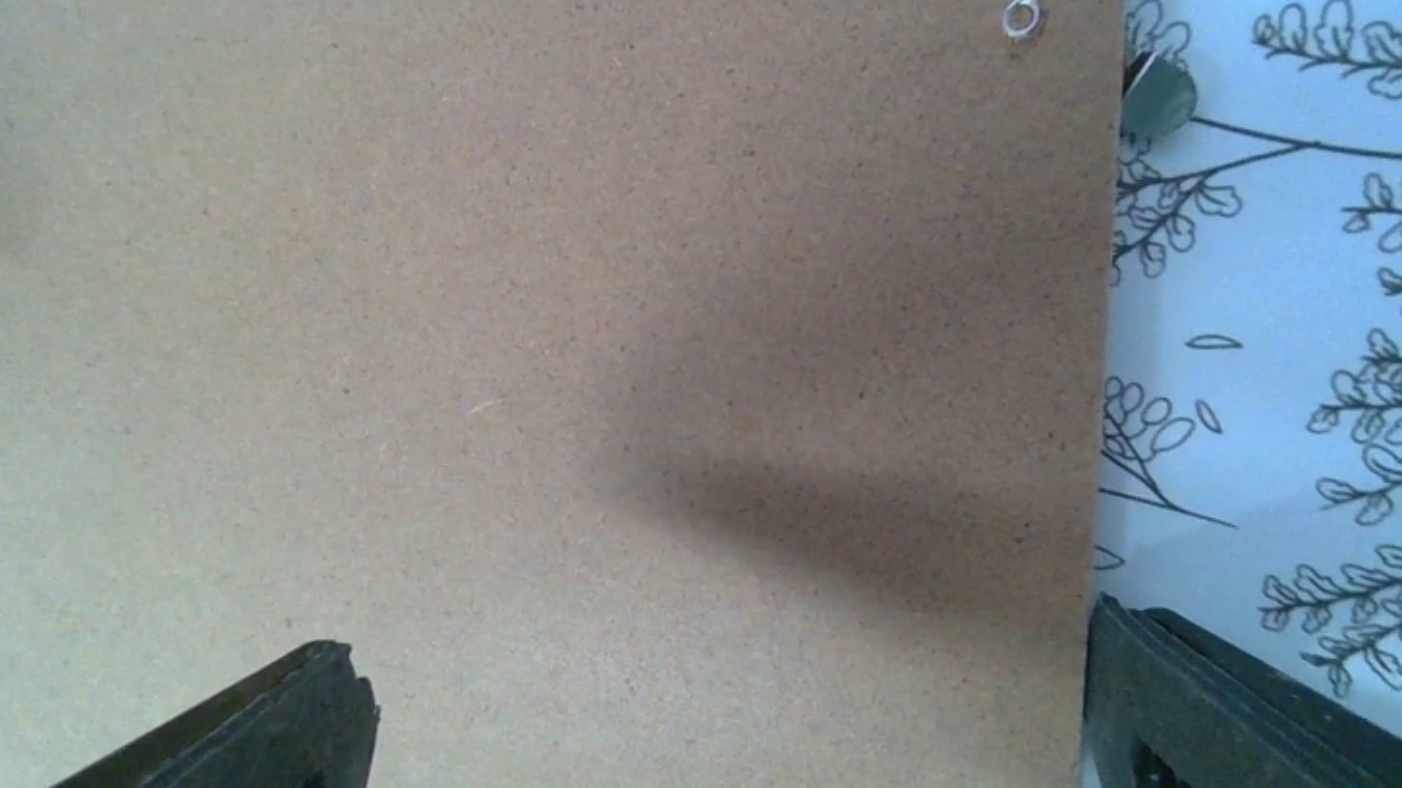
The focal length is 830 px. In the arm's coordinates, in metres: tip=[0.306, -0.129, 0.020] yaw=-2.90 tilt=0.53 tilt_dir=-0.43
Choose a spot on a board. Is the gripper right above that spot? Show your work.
Board: at (472, 308)
Going straight down, the gripper lands at: (784, 632)
Error right in the picture ≈ -0.050 m
Error up in the picture ≈ 0.043 m
Picture right, in the arm's axes = (cos(yaw), sin(yaw)) = (cos(-2.90), sin(-2.90)) = (-0.971, -0.239)
Picture up, in the arm's axes = (-sin(yaw), cos(yaw)) = (0.239, -0.971)
Move = error right × picture right + error up × picture up = -0.050 × (-0.971, -0.239) + 0.043 × (0.239, -0.971) = (0.059, -0.030) m
New position = tip + move = (0.306, -0.129) + (0.059, -0.030) = (0.365, -0.159) m
Length of the move = √(0.059² + (-0.030)²) = 0.066 m
Lined up (within 0.02 m)? 0.066 ≥ 0.02, so no
